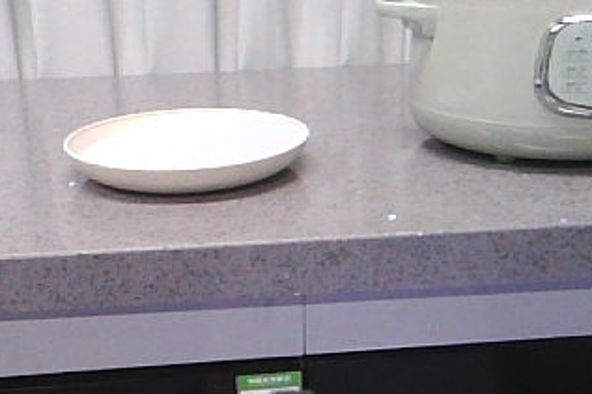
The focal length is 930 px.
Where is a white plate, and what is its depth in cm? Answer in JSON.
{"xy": [183, 150], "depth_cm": 78.4}
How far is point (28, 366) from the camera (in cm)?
61.2
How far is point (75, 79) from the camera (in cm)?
115.8
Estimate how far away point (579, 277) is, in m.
0.621
